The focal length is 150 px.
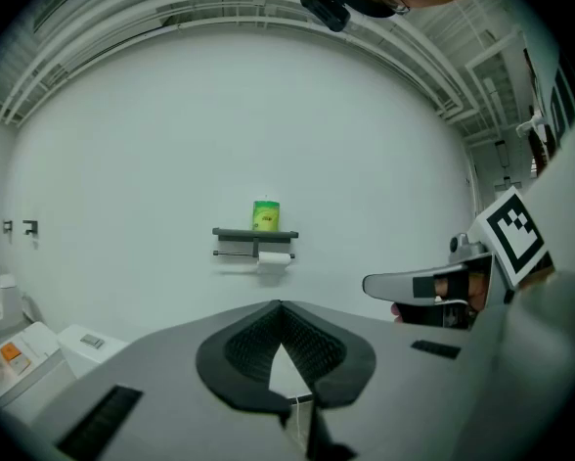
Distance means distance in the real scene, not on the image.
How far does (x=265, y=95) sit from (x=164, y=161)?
0.560 m

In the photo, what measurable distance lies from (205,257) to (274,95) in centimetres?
81.9

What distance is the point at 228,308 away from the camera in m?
0.529

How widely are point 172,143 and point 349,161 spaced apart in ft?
2.658

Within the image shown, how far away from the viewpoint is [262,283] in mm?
562

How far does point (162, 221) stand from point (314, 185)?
0.642 m

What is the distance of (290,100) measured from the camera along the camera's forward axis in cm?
59.6

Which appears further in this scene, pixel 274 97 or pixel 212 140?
pixel 274 97

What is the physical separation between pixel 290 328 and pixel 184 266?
57.8 cm

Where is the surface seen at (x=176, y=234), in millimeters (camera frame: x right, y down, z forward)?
(-431, 14, 489)

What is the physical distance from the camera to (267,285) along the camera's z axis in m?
0.567

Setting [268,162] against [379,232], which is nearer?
[268,162]

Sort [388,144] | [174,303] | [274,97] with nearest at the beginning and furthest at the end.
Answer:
[174,303], [274,97], [388,144]

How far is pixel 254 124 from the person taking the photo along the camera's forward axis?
559 millimetres

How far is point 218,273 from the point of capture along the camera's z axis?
52.5 centimetres

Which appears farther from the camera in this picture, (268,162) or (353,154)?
(353,154)

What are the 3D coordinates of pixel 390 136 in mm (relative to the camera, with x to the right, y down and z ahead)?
(642, -580, 725)

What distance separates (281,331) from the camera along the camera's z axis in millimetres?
96

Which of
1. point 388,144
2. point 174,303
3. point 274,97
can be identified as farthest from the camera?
point 388,144

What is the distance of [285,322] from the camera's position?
0.095 meters

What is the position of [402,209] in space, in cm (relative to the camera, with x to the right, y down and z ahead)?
(65.4, -11.8, 72.4)

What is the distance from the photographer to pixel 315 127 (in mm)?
617

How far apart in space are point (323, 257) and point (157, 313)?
769 millimetres
